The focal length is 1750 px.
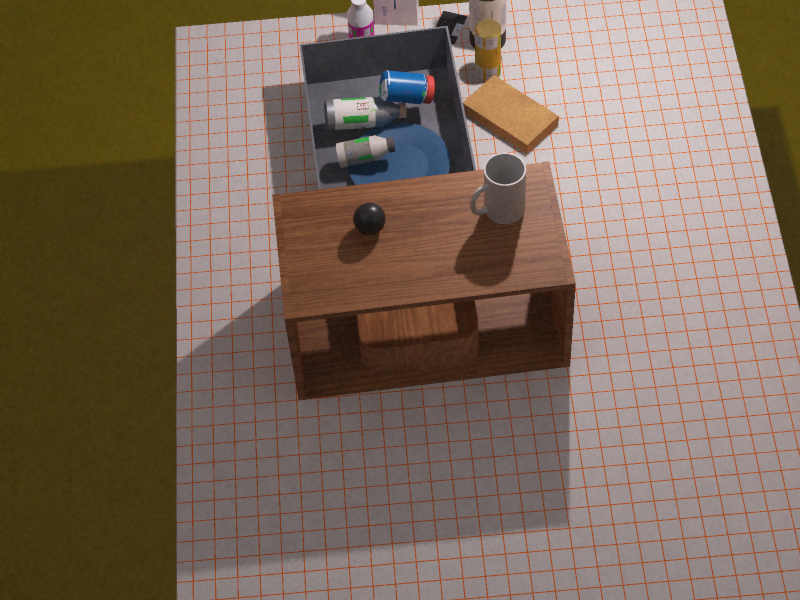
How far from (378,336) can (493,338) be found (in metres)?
0.21

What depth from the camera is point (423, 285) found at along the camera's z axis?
2991 mm

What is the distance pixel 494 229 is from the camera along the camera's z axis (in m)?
3.05

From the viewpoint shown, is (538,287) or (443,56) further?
(443,56)

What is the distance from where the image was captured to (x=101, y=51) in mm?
4511

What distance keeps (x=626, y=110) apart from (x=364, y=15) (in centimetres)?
56.6

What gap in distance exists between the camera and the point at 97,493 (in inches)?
148.67

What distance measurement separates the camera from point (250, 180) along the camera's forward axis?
3477 millimetres

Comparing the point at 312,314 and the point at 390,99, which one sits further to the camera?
the point at 390,99

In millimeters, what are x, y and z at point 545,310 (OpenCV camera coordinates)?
(270, 19, 3254)

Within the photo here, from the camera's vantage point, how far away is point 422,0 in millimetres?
4564

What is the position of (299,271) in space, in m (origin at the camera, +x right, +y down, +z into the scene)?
(-0.173, -0.049, 3.019)

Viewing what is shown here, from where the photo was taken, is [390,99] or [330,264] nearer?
[330,264]

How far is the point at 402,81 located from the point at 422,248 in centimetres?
53.5

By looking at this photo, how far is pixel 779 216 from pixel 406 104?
1055 mm

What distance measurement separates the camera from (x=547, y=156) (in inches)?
136.94

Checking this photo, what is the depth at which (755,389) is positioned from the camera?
10.343 ft
